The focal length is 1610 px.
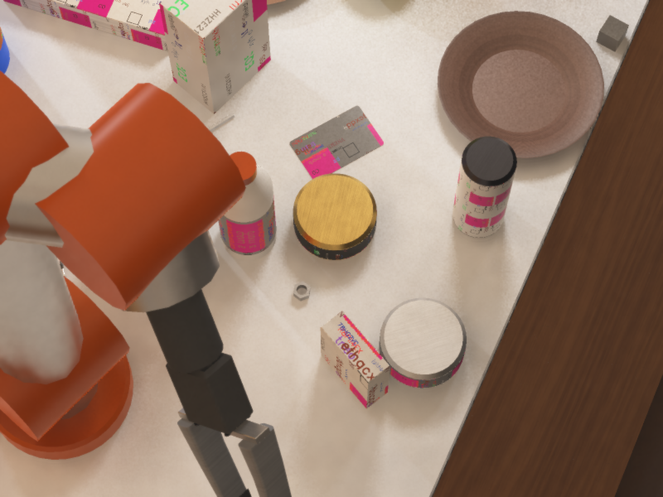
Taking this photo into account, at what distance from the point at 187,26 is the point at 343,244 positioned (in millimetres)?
265

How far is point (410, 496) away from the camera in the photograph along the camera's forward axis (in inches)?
61.04

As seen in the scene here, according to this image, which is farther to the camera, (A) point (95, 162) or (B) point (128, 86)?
(B) point (128, 86)

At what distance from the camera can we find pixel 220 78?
5.436 feet

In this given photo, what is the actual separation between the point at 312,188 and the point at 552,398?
32.85 inches

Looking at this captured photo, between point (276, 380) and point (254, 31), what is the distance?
0.357 meters

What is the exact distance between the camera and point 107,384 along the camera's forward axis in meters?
1.557

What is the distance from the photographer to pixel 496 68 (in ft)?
5.660

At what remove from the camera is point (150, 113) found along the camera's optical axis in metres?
1.089

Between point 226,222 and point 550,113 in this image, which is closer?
point 226,222

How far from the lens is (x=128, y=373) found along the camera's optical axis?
61.55 inches

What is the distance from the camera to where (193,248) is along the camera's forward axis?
1.118 meters

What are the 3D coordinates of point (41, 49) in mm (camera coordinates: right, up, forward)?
(-313, 215, 1739)

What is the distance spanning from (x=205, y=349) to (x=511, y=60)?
0.685 meters

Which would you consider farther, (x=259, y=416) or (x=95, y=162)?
(x=259, y=416)

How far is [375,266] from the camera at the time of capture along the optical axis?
1642mm

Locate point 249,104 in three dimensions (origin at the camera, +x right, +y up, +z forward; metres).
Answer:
(-0.087, 0.153, 1.713)
